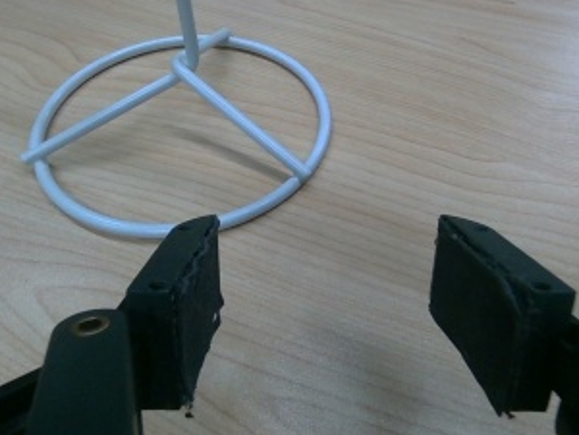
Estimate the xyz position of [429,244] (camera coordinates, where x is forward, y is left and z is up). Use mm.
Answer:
(156, -52, -10)

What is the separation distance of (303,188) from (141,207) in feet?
0.214

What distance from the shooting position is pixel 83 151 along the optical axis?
0.186 m

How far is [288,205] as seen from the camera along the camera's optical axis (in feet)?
0.548

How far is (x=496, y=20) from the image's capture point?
0.252m

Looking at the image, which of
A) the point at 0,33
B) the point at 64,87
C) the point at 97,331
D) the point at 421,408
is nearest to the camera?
the point at 97,331

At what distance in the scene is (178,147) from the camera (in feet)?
0.614

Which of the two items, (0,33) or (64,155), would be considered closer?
(64,155)

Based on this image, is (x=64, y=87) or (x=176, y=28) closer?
(x=64, y=87)

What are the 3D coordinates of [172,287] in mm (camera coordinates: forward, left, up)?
(69, 19, -11)

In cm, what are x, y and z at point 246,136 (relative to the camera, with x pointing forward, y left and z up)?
(19.1, 2.0, 3.7)

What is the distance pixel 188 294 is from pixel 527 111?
7.70 inches

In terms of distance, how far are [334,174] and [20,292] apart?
12.5cm

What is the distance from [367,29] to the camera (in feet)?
0.807

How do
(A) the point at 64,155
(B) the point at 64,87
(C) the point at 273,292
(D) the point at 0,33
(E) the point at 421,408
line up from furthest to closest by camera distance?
1. (D) the point at 0,33
2. (B) the point at 64,87
3. (A) the point at 64,155
4. (C) the point at 273,292
5. (E) the point at 421,408

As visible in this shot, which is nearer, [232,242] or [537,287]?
[537,287]

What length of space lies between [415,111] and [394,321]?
0.359 feet

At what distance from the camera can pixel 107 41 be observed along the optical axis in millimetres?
241

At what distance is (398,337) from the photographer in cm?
13.4

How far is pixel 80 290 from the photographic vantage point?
14.5cm

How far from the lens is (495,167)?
179 millimetres

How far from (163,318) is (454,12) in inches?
10.53

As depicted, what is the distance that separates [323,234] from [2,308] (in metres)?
0.114
